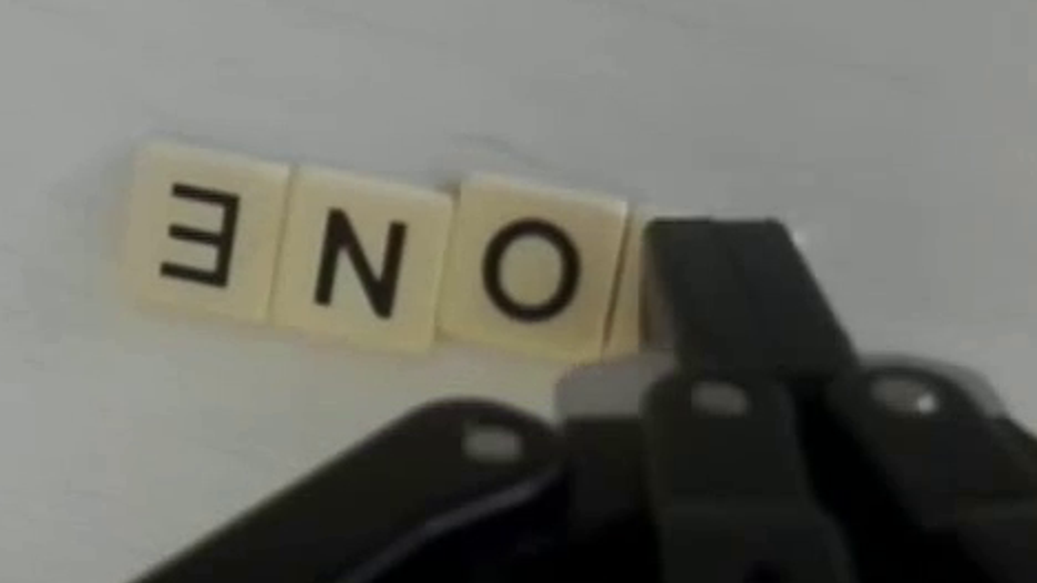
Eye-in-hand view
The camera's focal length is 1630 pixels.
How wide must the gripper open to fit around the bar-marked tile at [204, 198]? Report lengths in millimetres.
Around 18 millimetres, I'd say.

